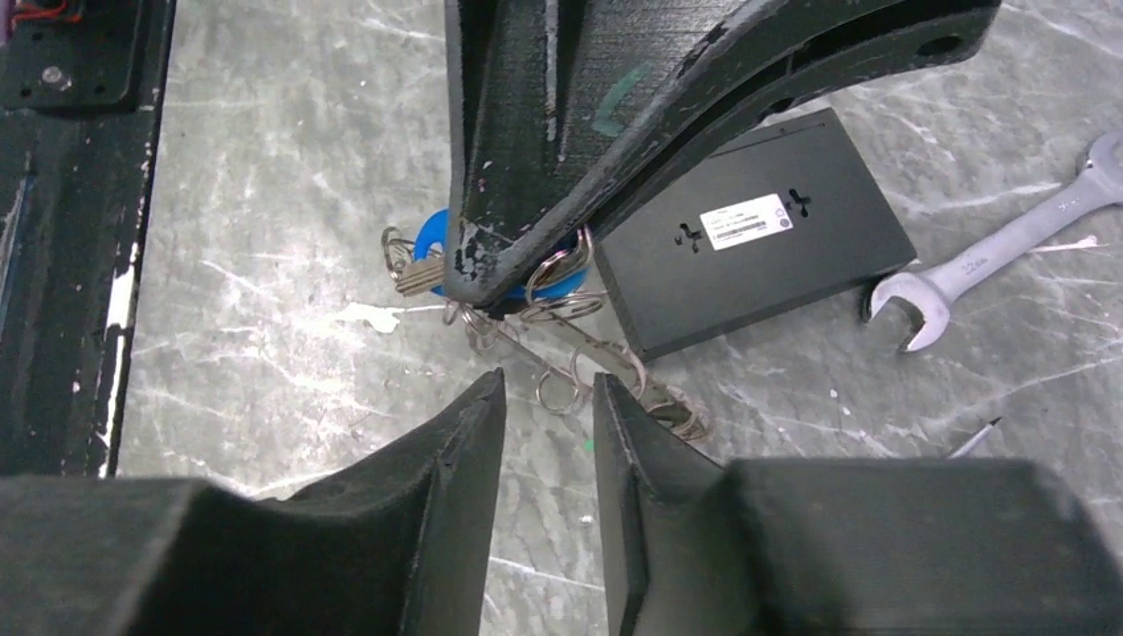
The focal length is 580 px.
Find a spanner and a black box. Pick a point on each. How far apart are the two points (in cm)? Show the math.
Spanner: pixel (930, 288), depth ≈ 31.4 cm
Black box: pixel (770, 231), depth ≈ 30.2 cm
Gap in the image plane ≈ 9.8 cm
Depth gap = 31.4 - 30.2 = 1.2 cm
Total distance = sqrt(gap in the image plane^2 + depth gap^2) = sqrt(9.8^2 + 1.2^2) = 9.9 cm
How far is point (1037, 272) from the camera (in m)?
0.33
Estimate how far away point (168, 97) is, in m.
0.34
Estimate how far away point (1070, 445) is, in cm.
29.8
